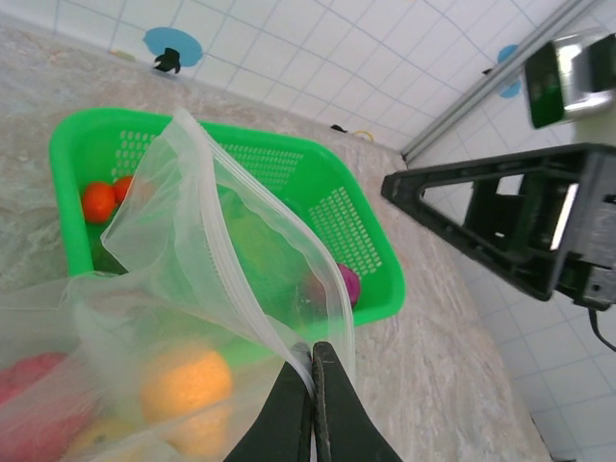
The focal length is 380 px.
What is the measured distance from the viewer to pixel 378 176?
81.6 cm

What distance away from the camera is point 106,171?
389 millimetres

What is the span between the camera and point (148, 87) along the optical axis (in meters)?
0.550

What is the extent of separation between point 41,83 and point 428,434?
66.3 centimetres

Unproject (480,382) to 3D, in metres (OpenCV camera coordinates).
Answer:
(0.295, 0.254, 0.635)

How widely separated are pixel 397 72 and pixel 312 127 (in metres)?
0.207

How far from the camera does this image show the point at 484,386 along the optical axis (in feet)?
2.085

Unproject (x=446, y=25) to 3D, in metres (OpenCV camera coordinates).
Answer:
(0.260, -0.387, 0.698)

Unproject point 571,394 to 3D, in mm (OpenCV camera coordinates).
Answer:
(488, 297, 688)

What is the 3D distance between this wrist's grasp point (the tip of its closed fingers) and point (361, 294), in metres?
0.415

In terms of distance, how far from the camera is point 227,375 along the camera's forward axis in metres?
0.210

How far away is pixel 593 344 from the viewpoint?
2.195 feet

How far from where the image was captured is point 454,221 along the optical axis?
0.168 meters

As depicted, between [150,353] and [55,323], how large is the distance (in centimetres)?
5.9

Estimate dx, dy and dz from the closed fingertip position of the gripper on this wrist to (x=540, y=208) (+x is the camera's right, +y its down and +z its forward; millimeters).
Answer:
(100, -44, 67)

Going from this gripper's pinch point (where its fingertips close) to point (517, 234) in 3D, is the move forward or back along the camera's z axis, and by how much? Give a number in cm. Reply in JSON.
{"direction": "forward", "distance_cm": 7.2}

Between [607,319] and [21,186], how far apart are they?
88.4cm

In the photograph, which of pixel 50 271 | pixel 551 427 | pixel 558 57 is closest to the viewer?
pixel 558 57

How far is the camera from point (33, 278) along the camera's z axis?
333 millimetres

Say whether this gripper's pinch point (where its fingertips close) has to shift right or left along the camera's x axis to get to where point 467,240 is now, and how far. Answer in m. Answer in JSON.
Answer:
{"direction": "right", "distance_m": 0.071}

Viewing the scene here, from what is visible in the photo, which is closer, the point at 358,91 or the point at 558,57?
the point at 558,57

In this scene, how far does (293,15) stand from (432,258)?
0.513 meters

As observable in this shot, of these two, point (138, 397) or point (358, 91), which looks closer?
point (138, 397)

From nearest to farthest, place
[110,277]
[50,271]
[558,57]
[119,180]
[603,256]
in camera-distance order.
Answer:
[603,256] < [558,57] < [110,277] < [50,271] < [119,180]

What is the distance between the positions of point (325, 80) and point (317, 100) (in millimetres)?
49

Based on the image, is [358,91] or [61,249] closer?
[61,249]

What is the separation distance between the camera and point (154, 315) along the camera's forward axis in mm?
217
